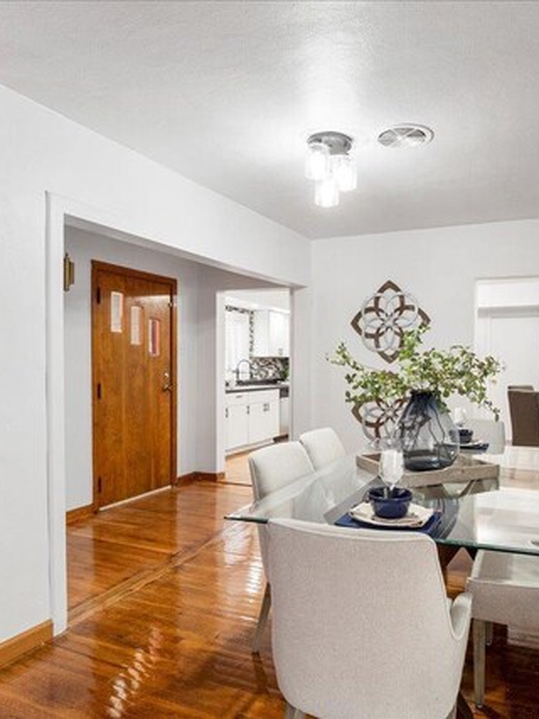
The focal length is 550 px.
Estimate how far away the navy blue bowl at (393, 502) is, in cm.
178.4
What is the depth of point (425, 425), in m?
2.482
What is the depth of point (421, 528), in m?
1.759
